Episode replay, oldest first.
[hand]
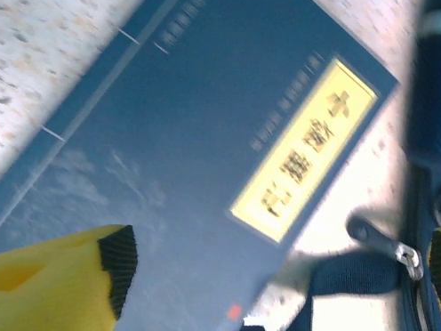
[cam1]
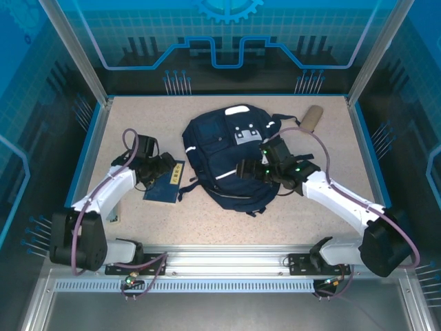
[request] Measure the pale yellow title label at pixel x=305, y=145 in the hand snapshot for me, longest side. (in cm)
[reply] Approximately 9.5 cm.
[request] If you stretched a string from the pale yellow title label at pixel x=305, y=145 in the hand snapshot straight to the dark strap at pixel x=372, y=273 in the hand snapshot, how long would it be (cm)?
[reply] Approximately 9.2 cm.
